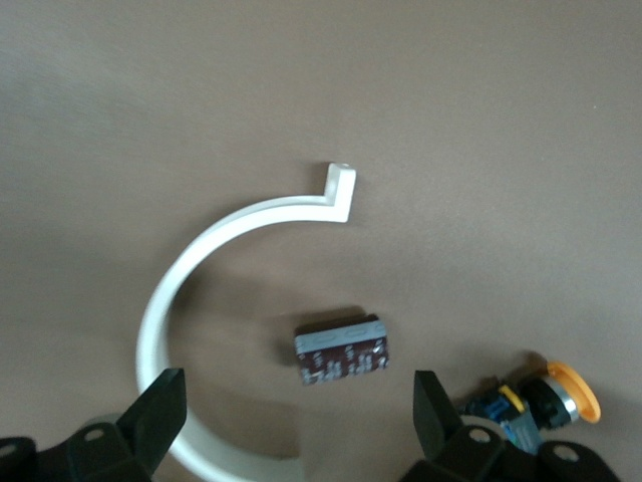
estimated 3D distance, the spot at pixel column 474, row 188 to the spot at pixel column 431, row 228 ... 3cm
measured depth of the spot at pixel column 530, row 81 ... 21cm
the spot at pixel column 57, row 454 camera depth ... 10cm
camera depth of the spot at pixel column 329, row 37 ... 19cm
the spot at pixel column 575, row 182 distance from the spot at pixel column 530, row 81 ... 7cm
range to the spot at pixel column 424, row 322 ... 23cm
